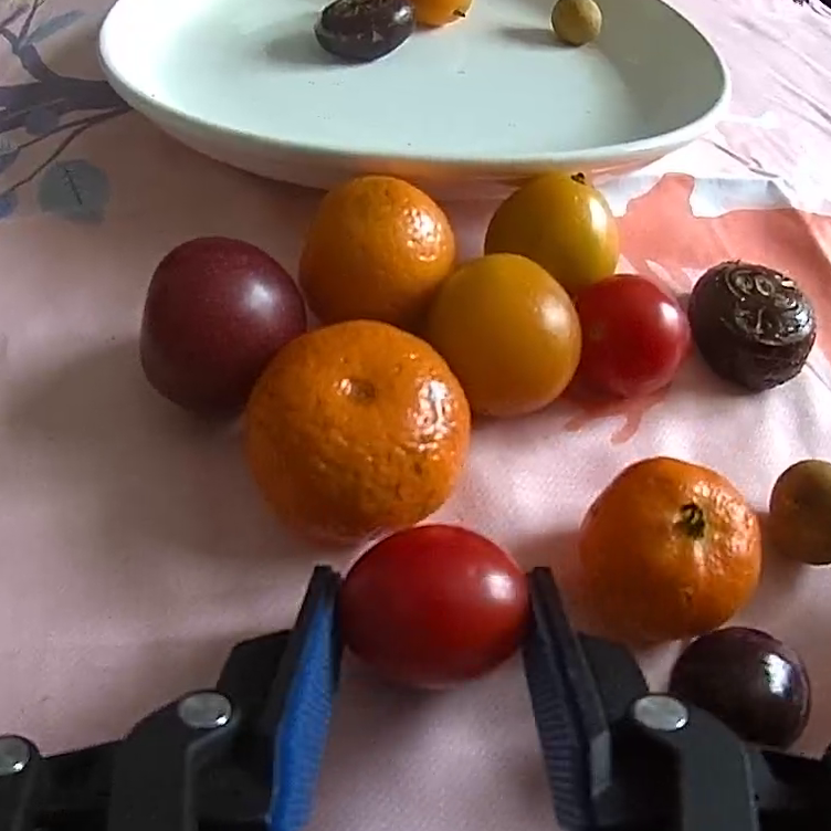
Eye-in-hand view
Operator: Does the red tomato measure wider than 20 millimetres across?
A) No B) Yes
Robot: B
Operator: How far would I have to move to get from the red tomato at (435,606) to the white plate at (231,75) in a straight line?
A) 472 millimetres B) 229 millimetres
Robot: B
